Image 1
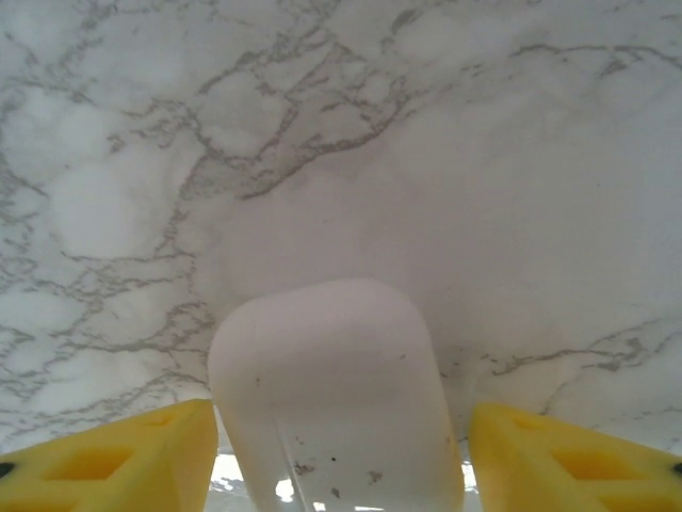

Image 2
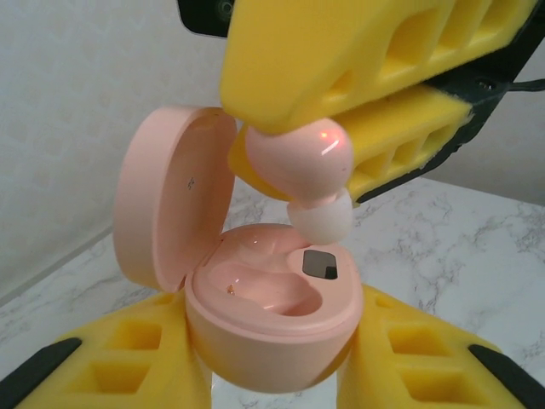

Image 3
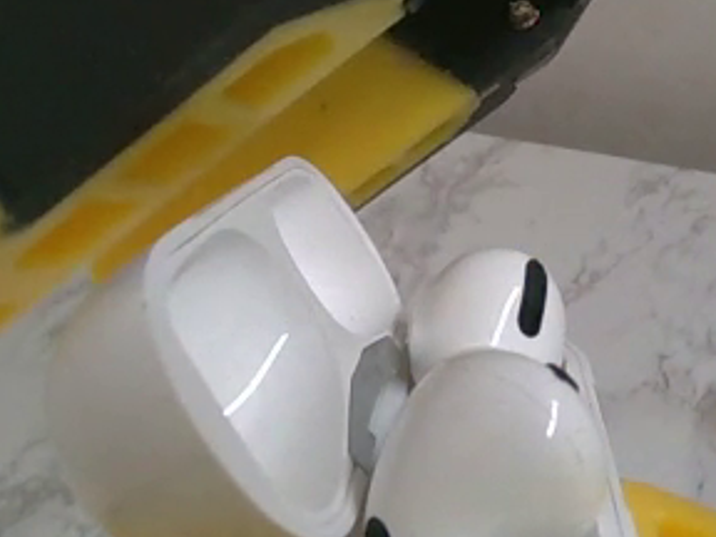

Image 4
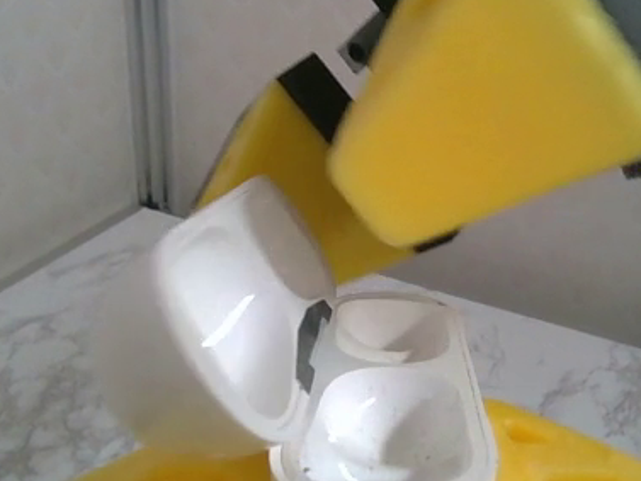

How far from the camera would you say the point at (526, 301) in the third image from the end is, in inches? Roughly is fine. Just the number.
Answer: 16
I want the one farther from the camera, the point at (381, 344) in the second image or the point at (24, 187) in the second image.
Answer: point at (24, 187) in the second image
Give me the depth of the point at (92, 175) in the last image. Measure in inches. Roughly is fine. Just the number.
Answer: 32
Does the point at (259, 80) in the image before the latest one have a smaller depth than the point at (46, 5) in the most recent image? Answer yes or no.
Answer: Yes
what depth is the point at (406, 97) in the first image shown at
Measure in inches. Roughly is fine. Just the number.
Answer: 3
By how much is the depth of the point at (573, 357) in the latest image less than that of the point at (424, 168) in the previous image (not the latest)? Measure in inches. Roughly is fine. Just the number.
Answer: 4
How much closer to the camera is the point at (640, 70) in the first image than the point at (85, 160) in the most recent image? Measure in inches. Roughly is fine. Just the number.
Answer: 28
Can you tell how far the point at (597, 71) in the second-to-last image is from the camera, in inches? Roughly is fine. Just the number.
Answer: 30
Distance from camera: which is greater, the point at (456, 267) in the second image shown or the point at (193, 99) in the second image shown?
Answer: point at (193, 99) in the second image shown
